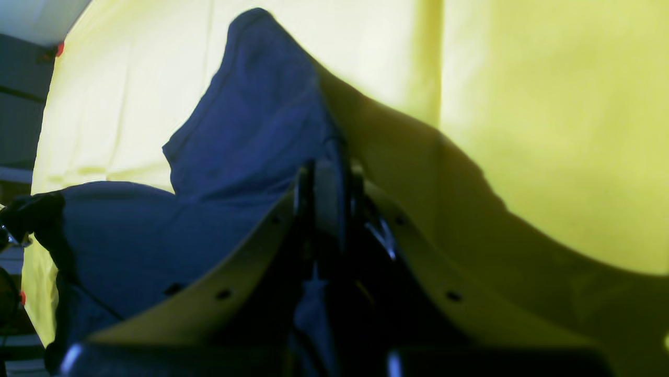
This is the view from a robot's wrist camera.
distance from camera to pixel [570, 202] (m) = 0.118
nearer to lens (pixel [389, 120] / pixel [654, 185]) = pixel [654, 185]
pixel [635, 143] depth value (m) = 0.108
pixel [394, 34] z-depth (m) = 0.176
